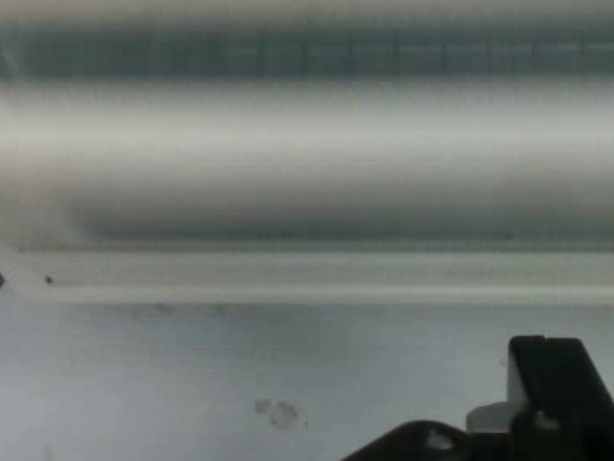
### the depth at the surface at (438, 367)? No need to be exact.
The depth is 417mm.

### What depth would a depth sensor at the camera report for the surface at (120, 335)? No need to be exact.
455mm or so.

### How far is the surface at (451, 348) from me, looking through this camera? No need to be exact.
I'd say 422mm.

